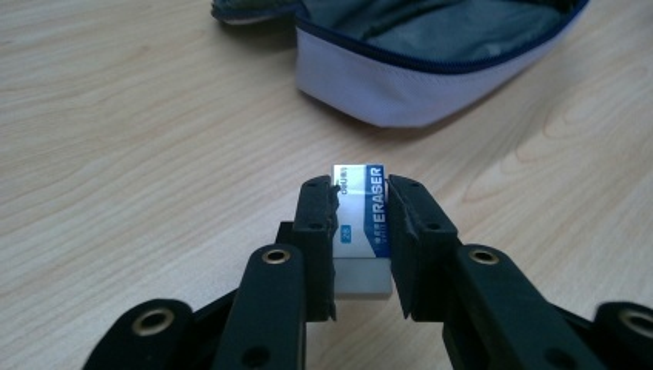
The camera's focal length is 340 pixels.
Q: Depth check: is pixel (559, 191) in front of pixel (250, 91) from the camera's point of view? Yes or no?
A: yes
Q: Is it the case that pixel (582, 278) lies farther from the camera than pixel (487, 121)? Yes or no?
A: no
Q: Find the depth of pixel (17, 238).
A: 14.3 cm
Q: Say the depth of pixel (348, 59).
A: 16.1 cm
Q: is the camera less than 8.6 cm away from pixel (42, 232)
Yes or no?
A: no
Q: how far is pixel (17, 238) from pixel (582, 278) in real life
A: 24.1 cm
